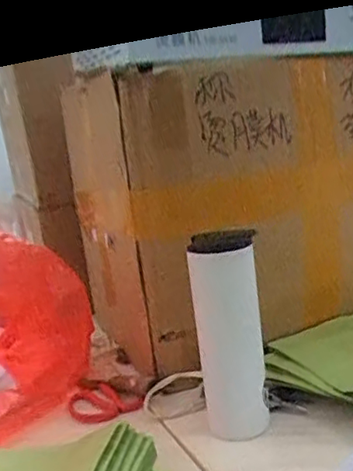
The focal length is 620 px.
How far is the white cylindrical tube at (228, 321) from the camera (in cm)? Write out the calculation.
Opposite edges: (220, 231), (236, 440)
Real size ≈ 21.9 cm
Size in the image = √((236 − 220)² + (440 − 231)²) = 210 px
Depth = focal length × real size ÷ size in the image = 620 × 21.9 ÷ 210 = 64.7 cm
